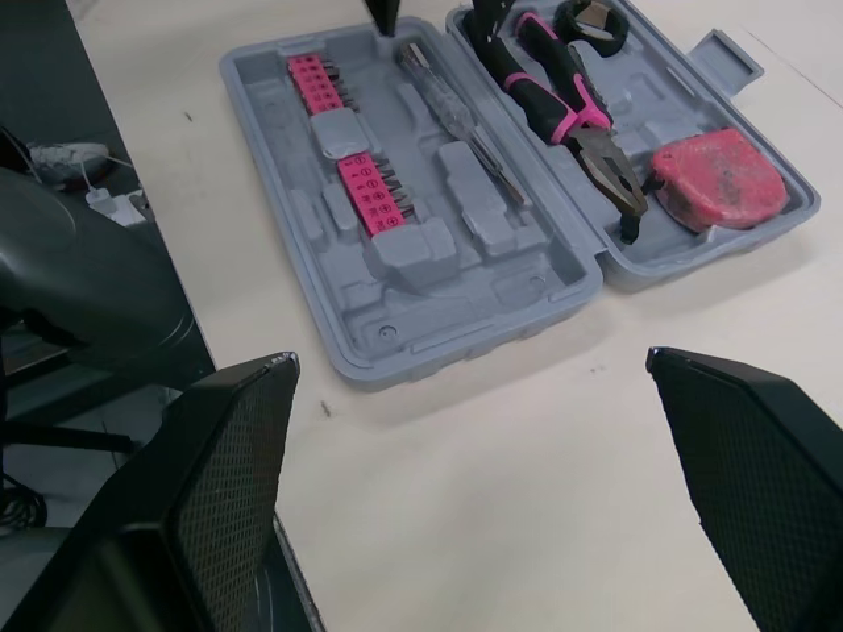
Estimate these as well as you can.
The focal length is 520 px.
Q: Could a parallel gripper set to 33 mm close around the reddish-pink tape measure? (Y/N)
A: N
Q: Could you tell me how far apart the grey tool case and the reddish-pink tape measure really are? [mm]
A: 165 mm
